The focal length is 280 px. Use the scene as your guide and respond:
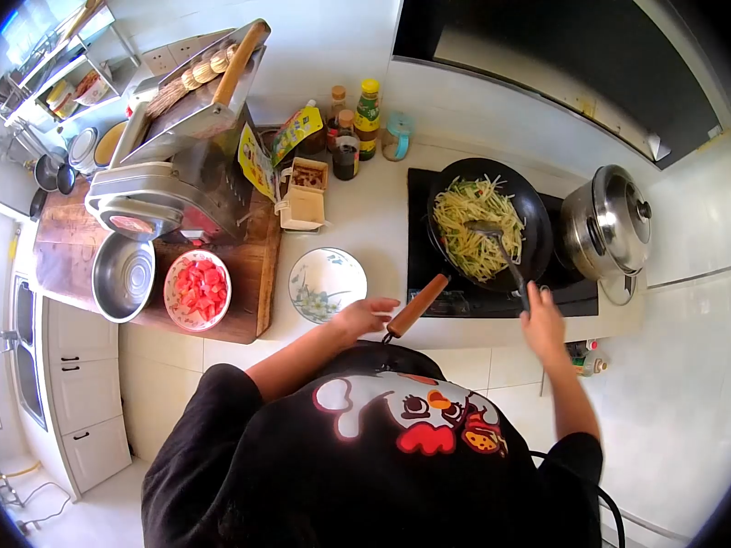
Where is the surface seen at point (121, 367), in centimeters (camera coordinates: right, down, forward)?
(-141.5, 56.0, 109.9)

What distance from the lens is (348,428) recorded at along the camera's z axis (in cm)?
20.5

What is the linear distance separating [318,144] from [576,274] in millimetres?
900

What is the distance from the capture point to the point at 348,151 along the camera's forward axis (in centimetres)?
59.2

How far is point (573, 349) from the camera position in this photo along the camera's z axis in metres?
1.310

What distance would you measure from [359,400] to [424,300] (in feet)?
0.985

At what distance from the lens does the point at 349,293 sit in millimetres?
687

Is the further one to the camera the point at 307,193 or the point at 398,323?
the point at 307,193

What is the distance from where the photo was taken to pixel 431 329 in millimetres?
1420

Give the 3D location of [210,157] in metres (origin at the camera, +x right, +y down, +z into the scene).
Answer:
(-0.307, -0.230, 0.459)

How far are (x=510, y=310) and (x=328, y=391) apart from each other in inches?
26.56

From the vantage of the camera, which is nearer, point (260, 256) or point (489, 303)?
point (260, 256)

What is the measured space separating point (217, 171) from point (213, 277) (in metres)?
0.239

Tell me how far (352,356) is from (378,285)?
253 millimetres

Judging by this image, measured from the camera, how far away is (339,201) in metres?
0.707

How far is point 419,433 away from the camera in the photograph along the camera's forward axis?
0.682 ft

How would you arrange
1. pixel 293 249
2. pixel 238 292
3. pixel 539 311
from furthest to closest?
pixel 293 249
pixel 238 292
pixel 539 311

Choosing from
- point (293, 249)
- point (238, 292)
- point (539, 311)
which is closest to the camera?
point (539, 311)

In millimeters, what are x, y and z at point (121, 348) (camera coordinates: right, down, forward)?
(-1391, 439, 1106)

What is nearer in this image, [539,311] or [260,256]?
[539,311]

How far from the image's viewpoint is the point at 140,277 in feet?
1.915

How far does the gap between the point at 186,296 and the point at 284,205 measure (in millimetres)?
313

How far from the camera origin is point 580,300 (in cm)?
77.8
